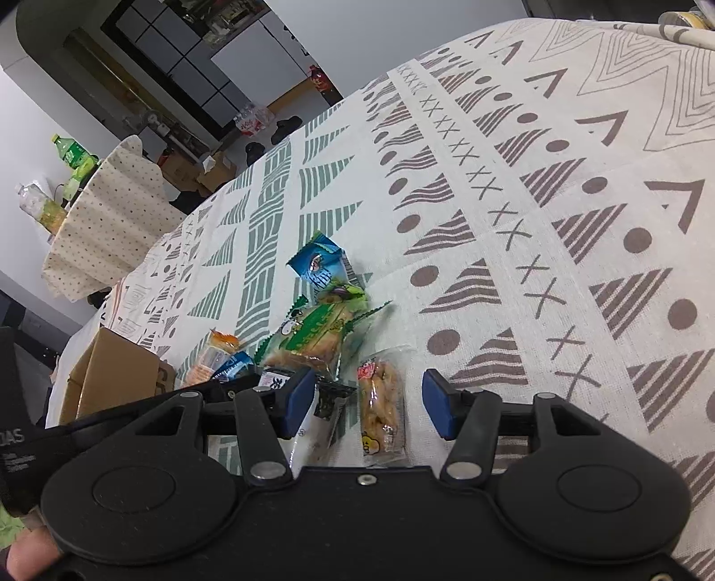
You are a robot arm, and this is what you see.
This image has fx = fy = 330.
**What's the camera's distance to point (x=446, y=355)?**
I'd estimate 0.166 m.

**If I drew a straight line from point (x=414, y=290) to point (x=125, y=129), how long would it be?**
3.205 m or so.

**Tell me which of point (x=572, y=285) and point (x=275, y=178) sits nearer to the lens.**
That would be point (x=572, y=285).

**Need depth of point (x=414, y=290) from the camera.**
Close to 0.200 m.

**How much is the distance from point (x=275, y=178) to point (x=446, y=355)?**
Roughly 0.357 m.

